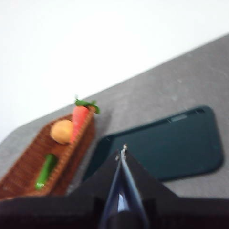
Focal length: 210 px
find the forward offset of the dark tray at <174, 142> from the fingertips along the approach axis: 229 millimeters along the approach axis.
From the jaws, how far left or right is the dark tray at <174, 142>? Maybe 97 millimeters to the right.
